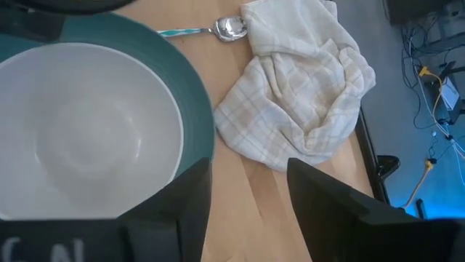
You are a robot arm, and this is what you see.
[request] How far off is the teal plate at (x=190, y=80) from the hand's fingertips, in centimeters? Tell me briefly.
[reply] Close to 20.7 cm.
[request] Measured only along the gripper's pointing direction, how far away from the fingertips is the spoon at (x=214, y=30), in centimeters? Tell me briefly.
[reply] 27.5 cm forward.
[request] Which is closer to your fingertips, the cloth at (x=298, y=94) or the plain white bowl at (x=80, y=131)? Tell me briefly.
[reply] The plain white bowl is the nearer one.
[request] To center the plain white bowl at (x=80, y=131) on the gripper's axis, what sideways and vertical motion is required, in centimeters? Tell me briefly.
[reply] You'd move 15.9 cm to the left and 2.6 cm down.
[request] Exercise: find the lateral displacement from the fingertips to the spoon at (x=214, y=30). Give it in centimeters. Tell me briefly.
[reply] It comes to 3.5 cm to the left.
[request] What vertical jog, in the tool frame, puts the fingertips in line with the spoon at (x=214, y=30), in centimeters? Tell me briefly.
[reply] That's 7.1 cm up, gripper frame.
